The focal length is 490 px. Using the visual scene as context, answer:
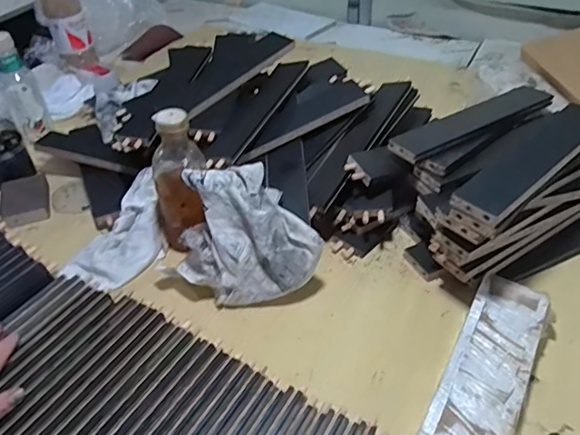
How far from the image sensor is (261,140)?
0.730 metres

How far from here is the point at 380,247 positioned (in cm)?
70.9

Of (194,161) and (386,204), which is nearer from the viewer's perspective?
(194,161)

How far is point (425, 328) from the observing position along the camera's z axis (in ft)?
1.973

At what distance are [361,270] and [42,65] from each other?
3.332 feet

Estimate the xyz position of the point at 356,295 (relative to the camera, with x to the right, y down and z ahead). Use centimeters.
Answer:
(8.7, 10.4, 64.3)

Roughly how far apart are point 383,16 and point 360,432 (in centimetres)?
121.2

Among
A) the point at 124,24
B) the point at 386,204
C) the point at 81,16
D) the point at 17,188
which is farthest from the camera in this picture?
the point at 124,24

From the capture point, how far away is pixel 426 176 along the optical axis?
67.1cm

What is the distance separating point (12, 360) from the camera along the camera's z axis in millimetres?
514

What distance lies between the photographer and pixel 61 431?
461 millimetres

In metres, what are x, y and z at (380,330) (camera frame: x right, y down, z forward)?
(0.112, 0.140, 0.600)

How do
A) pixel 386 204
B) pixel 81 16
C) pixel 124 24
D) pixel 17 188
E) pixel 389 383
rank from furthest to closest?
pixel 124 24, pixel 81 16, pixel 17 188, pixel 386 204, pixel 389 383

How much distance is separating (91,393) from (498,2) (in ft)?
4.197

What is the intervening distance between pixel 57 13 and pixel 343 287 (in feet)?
3.066

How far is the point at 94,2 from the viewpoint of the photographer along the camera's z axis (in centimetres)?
123.4

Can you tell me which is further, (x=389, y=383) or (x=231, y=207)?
(x=231, y=207)

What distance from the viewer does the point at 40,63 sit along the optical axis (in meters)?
1.263

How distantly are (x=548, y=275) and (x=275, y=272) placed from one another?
0.370 metres

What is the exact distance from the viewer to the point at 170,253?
2.345 ft

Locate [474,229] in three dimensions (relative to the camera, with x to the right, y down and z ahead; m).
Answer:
(0.201, 0.013, 0.530)

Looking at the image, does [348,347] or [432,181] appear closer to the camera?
[348,347]

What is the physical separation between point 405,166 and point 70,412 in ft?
1.673
